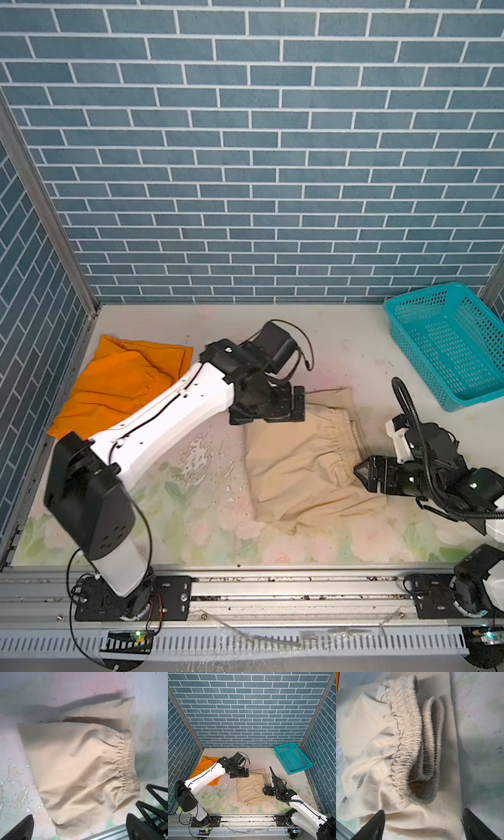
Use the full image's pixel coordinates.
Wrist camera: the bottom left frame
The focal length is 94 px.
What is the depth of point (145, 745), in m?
0.313
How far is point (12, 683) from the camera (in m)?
0.188
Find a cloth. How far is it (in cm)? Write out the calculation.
Pixel: (79, 762)
Edges: (74, 708), (105, 818)
Span in the image = √((105 - 74)² + (818 - 708)²) = 114 px
Physical span ≈ 25.1 cm
Depth = focal length · physical span / span in the image = 94 · 25.1 / 114 = 20.7 cm
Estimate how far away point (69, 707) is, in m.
0.225
